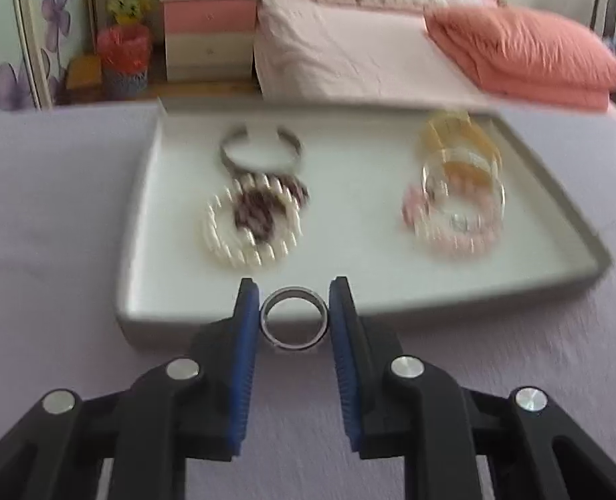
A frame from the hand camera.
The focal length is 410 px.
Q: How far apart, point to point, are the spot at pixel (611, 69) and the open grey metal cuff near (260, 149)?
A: It's about 60.0 inches.
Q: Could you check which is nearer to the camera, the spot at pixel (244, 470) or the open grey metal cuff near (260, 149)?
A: The spot at pixel (244, 470) is in front.
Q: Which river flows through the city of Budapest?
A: The Danube
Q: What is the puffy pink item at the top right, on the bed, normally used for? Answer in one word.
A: Sleeping
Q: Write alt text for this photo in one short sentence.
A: A gripper holds a silver ring in front of a white tray of bracelets.
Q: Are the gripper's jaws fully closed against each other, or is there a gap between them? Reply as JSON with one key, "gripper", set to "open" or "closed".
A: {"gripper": "open"}
